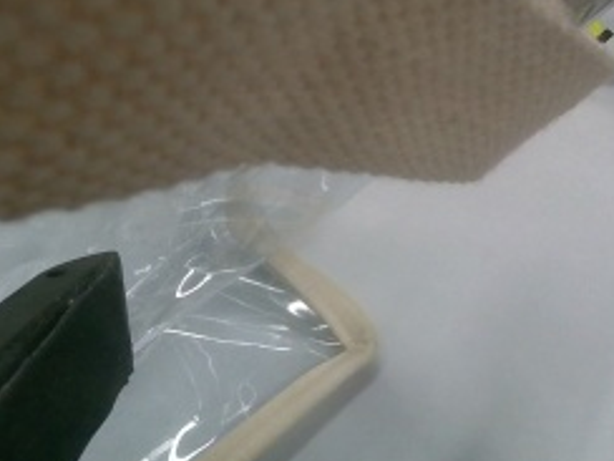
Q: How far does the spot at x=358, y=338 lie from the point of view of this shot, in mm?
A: Roughly 164 mm.
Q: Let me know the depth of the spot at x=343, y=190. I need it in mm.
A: It's 227 mm away.
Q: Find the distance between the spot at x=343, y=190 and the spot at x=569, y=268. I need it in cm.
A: Approximately 9.5 cm.
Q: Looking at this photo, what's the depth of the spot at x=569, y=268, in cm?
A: 21.1 cm.
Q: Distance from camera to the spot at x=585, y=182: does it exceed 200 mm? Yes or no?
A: Yes
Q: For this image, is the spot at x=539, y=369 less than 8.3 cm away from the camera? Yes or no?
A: No
